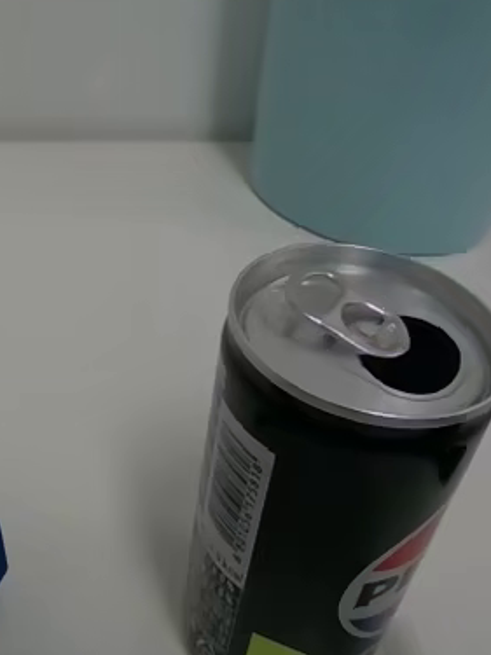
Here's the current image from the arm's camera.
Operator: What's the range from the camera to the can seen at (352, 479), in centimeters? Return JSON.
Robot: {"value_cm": 11.4}
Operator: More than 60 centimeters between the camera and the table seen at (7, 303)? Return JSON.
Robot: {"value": false}
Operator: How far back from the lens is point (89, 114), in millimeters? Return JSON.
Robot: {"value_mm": 420}
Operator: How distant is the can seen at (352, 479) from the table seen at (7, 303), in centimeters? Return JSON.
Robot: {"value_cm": 21.3}
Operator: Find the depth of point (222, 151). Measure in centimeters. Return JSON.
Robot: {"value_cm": 43.9}
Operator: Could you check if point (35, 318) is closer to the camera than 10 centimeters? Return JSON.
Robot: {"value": false}
